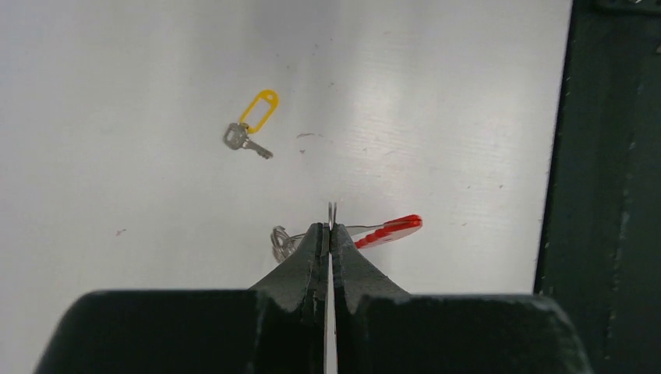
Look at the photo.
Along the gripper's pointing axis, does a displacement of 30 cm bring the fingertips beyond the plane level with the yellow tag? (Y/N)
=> Y
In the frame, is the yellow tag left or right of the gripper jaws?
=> Left
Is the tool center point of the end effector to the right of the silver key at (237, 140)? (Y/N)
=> Y
